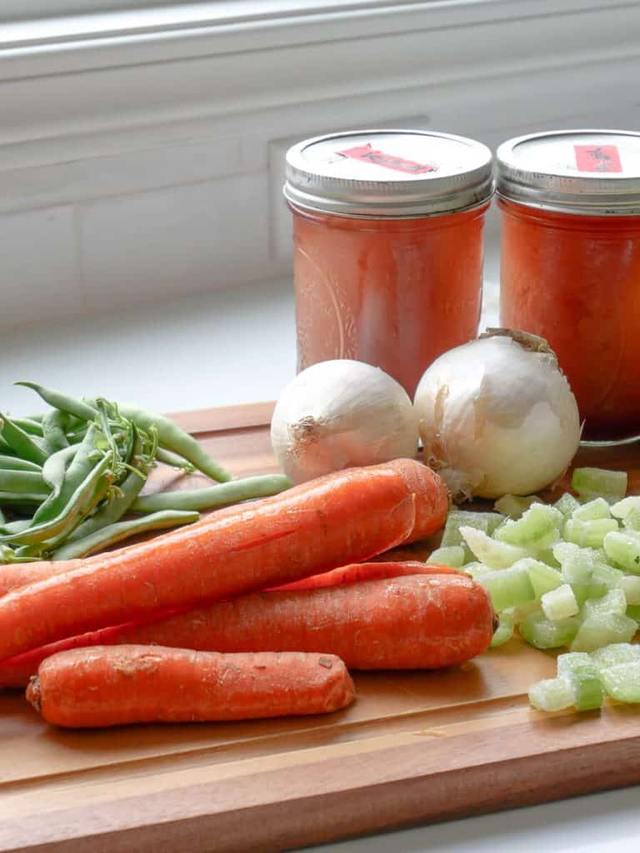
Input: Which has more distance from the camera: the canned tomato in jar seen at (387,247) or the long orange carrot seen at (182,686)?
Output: the canned tomato in jar
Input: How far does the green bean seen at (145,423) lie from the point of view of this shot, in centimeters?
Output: 75.5 cm
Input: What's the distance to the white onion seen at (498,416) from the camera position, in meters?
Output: 0.701 m
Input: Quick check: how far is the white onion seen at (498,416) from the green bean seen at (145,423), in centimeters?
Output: 15.2 cm
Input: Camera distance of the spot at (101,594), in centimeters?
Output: 63.2 cm
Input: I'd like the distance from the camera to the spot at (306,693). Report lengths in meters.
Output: 0.598 m
